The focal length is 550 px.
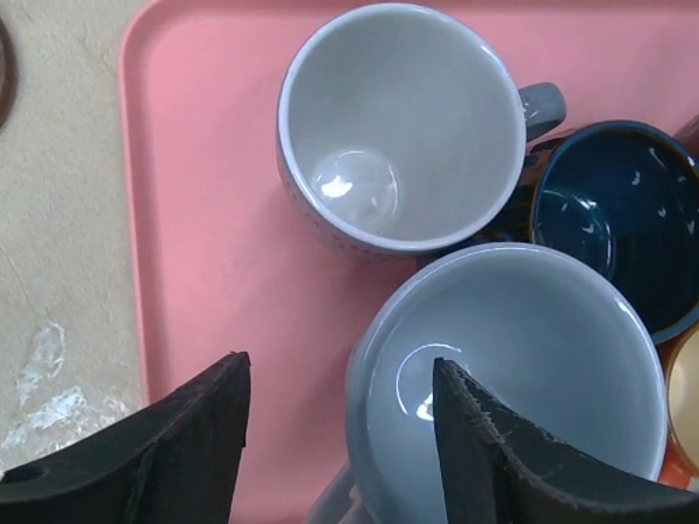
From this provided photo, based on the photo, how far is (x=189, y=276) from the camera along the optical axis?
221mm

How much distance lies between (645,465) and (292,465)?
131mm

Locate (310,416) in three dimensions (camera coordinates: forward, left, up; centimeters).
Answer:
(22.1, 1.6, -6.3)

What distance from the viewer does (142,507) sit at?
7.3cm

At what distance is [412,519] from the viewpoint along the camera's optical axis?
13.6 cm

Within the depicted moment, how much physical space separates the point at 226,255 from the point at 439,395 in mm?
125

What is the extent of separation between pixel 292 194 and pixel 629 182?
0.139 metres

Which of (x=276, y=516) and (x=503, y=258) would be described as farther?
(x=276, y=516)

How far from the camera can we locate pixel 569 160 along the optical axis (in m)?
0.195

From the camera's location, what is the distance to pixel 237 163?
0.752 feet

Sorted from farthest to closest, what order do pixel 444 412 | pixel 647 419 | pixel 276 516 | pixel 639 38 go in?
pixel 639 38 → pixel 276 516 → pixel 647 419 → pixel 444 412

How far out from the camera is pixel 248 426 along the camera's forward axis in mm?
217

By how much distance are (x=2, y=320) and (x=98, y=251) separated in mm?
44

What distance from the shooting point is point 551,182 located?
223mm

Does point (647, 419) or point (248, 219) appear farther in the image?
point (248, 219)

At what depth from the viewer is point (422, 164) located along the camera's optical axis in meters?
0.207

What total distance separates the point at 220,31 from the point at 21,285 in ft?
0.427

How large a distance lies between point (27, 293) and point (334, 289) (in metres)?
0.119

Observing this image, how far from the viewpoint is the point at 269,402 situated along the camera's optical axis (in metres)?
0.219

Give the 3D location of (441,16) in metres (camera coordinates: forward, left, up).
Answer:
(0.152, -0.026, 0.068)

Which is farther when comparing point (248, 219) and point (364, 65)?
point (248, 219)

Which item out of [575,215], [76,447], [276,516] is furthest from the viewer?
[575,215]

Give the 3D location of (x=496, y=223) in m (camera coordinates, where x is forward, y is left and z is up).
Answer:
(0.186, -0.050, 0.013)
